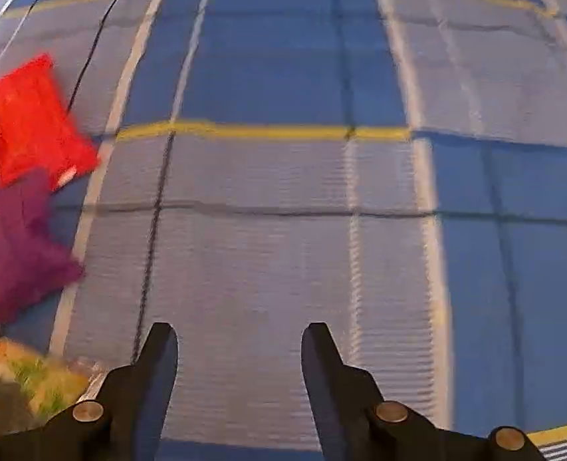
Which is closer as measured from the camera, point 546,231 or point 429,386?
point 429,386

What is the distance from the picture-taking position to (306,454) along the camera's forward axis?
146mm

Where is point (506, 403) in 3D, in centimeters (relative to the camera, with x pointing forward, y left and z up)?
(15.2, -10.2, -7.7)

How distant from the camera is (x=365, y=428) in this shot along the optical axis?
75mm

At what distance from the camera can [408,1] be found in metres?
0.262

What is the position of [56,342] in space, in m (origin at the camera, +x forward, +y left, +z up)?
(0.165, 0.105, -0.054)

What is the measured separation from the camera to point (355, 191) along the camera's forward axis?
0.197 m

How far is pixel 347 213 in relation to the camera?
0.192 metres

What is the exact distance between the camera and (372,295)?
175 mm

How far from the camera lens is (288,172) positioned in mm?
201

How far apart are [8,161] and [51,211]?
0.045 m

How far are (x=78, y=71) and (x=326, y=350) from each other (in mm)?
246

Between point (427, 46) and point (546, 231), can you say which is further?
point (427, 46)

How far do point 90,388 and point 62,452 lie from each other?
95mm

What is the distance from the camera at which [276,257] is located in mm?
183

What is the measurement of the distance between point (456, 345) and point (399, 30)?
202mm

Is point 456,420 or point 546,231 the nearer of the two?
point 456,420

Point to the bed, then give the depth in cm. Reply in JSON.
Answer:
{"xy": [314, 226], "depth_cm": 19.0}
